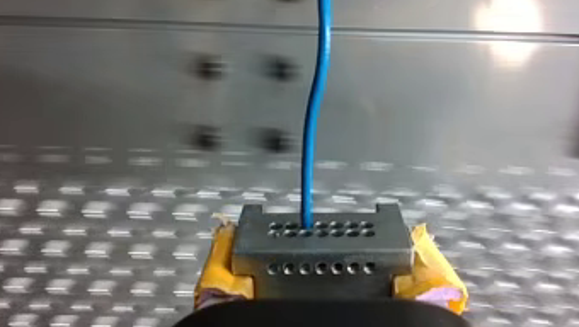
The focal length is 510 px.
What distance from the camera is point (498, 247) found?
22.8 centimetres

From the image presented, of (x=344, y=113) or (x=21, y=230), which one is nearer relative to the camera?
(x=344, y=113)

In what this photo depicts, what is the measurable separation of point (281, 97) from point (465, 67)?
0.075 m

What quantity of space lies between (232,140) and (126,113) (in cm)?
4.4

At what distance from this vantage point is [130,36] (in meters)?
0.206

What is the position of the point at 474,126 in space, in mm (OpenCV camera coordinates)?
(77, -15, 211)

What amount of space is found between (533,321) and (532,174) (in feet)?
0.248

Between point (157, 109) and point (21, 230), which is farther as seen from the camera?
point (21, 230)

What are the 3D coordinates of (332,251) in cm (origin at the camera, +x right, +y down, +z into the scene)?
(1.0, 2.0, 11.4)

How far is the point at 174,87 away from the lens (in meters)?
0.212

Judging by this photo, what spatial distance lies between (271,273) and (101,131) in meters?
0.133

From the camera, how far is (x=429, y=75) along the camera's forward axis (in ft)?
0.671

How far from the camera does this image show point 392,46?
20.2 centimetres

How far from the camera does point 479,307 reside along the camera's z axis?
0.784 ft

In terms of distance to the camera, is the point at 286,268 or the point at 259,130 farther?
the point at 259,130

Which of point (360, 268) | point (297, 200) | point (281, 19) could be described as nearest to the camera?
point (360, 268)

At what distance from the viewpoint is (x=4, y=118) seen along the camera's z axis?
0.220m

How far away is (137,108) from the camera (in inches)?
8.48

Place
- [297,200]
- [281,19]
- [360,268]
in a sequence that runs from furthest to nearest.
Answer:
[297,200] → [281,19] → [360,268]

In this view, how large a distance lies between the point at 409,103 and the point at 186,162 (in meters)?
0.097

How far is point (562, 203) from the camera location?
220mm

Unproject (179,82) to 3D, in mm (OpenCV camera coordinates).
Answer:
(-44, -33, 211)
